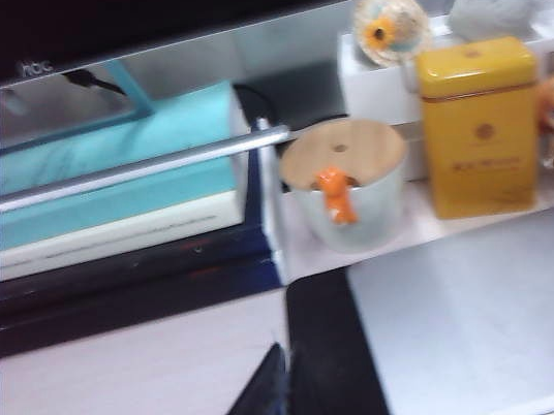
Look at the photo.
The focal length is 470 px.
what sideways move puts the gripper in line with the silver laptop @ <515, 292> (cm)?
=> right: 12.2 cm
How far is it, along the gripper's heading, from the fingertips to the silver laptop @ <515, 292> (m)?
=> 0.156 m
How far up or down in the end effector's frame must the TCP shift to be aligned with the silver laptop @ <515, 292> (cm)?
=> down: 14.6 cm
